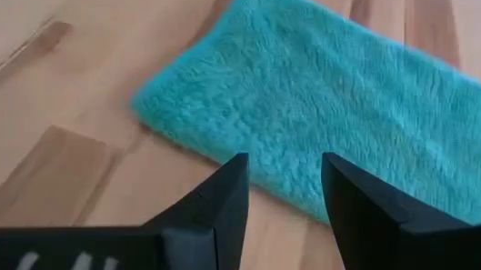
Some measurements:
Prompt: In which direction and by how much should the end effector translate sideways to align with the teal-blue microfiber towel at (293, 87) in inches?
Response: 0.3 inches to the right

Prompt: The teal-blue microfiber towel relative to the end effector axis, up/down, as seen from the wrist camera in inches?
Response: 0.4 inches up

Prompt: Along the approach direction, how far must the gripper still advance to reach the teal-blue microfiber towel?
1) 2.9 inches
2) 6.1 inches
Response: 1) 2.9 inches

